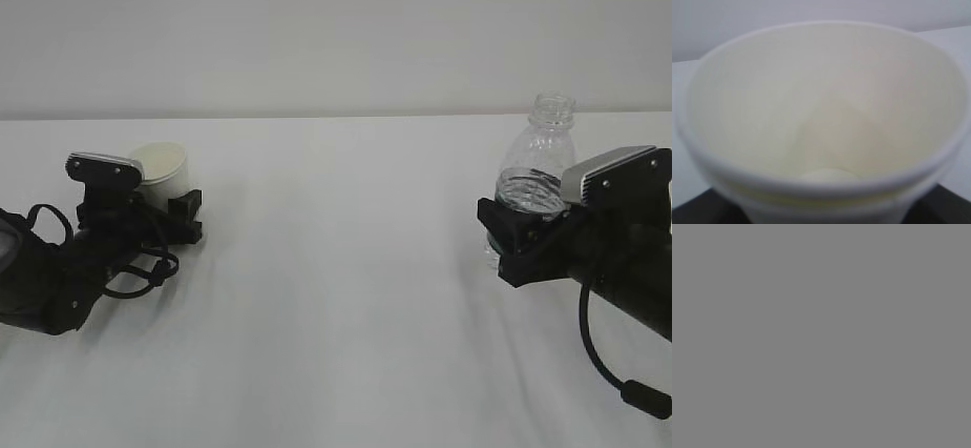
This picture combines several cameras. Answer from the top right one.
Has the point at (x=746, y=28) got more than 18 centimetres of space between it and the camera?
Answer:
yep
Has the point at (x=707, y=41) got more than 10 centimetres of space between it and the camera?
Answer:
yep
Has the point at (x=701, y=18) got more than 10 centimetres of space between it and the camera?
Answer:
yep
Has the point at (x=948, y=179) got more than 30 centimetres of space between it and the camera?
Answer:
nope
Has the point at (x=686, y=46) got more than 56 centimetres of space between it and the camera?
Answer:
nope
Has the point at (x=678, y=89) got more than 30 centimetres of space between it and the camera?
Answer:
nope
